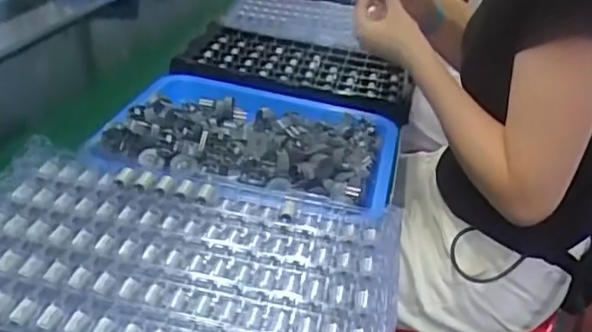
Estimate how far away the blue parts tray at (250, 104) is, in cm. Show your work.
Edges: (94, 134), (392, 180)
True span ≈ 35.5 cm
Span in the image = sqrt((392 - 94)^2 + (180 - 134)^2) = 302 px
Focal length ≈ 600 px
Distance = focal length * true span / span in the image = 600 * 35.5 / 302 = 70.5 cm
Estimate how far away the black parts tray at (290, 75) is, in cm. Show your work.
Edges: (177, 55), (409, 108)
True span ≈ 37.5 cm
Span in the image = sqrt((409 - 177)^2 + (108 - 55)^2) = 238 px
Distance = focal length * true span / span in the image = 600 * 37.5 / 238 = 94.5 cm
